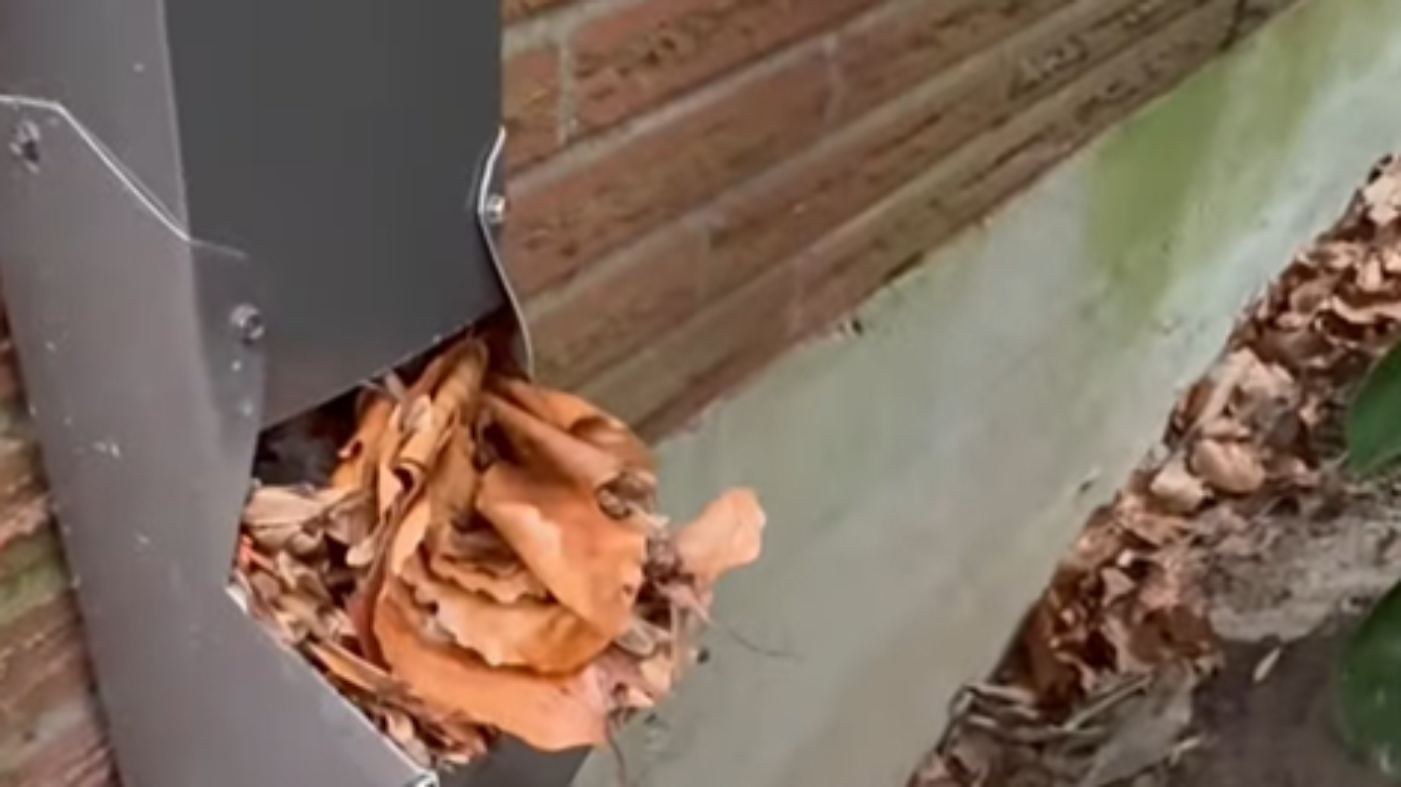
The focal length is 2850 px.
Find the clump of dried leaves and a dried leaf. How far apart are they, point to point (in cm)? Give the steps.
Clump of dried leaves: pixel (491, 562), depth ≈ 92.7 cm
Dried leaf: pixel (488, 684), depth ≈ 92.0 cm
Difference across the image ≈ 3.9 cm
Depth difference = 92.7 - 92.0 = 0.7 cm
Total distance = √(difference across the image² + depth difference²) = √(3.9² + 0.7²) = 4.0 cm
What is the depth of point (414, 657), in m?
0.923
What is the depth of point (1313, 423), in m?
2.223
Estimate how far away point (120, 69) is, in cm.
85.2
